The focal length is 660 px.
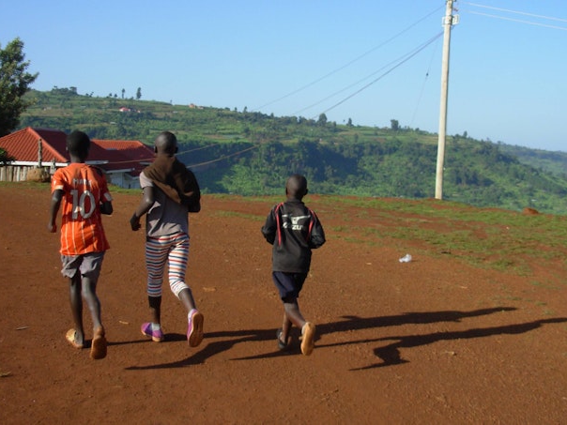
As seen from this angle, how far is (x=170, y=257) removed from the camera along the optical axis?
5671mm

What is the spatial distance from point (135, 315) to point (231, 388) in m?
2.08

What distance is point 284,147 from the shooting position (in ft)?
250

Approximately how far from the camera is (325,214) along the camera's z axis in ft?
55.0

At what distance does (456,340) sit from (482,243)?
676cm

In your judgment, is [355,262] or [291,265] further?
[355,262]

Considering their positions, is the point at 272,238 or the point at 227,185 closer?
the point at 272,238

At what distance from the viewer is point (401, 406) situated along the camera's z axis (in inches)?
192

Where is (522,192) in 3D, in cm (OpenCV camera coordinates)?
(2689, -222, 7370)

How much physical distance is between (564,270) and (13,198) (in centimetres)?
1171

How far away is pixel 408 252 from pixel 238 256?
3.20 metres

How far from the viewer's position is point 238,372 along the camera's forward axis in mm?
5277

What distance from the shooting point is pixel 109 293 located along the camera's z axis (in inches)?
293

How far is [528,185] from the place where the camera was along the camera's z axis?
78036 mm

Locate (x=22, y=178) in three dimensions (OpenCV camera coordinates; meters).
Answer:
(-9.39, -1.21, 23.87)

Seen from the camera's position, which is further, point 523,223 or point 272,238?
point 523,223

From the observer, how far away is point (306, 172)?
238 ft

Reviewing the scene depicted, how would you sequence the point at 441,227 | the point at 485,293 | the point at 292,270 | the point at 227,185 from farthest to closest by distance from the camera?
the point at 227,185
the point at 441,227
the point at 485,293
the point at 292,270

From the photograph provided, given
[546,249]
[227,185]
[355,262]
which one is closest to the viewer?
[355,262]

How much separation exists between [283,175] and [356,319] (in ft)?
198

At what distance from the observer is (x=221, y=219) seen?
574 inches

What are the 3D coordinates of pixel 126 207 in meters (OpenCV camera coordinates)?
(-3.57, -0.11, 15.05)

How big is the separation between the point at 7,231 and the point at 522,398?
846cm
